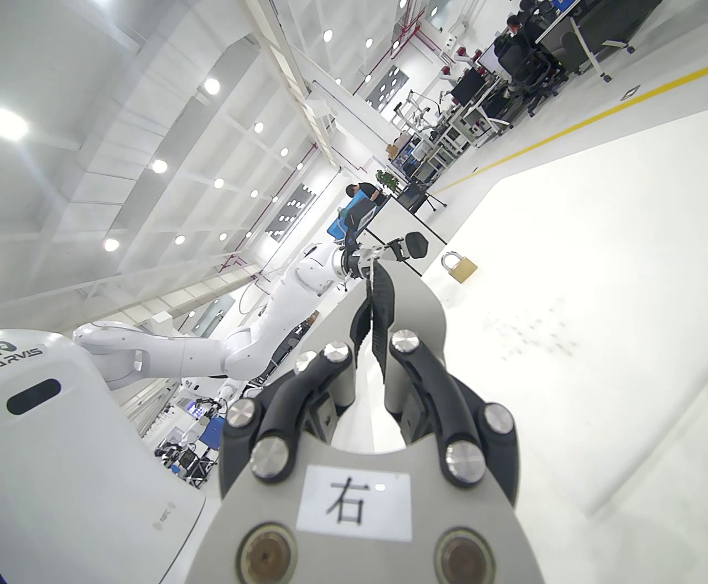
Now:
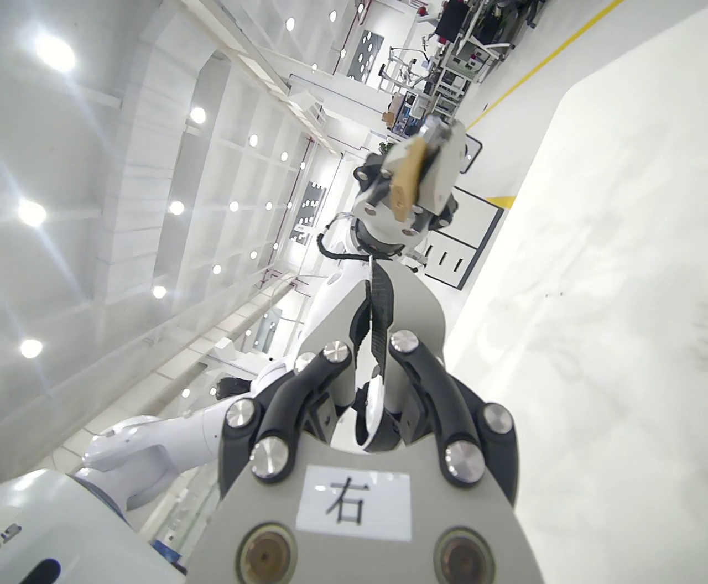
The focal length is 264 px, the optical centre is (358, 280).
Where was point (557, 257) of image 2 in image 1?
[452, 283]
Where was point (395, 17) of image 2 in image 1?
[423, 65]
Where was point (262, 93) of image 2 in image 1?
[281, 87]
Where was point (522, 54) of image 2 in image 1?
[517, 135]
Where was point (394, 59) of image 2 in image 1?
[411, 101]
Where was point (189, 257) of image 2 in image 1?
[156, 217]
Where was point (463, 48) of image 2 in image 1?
[470, 113]
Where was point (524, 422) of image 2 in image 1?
hidden
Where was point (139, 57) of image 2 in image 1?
[174, 15]
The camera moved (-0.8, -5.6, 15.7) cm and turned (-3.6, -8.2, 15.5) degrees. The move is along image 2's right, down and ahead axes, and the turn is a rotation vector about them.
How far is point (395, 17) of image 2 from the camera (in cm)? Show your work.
Same point in image 1: (423, 65)
Lens distortion: too large to triangulate
Estimated depth ≈ 529.7 cm
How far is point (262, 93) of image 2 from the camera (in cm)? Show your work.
Same point in image 1: (281, 87)
Lens distortion: too large to triangulate
Estimated depth ≈ 430.5 cm
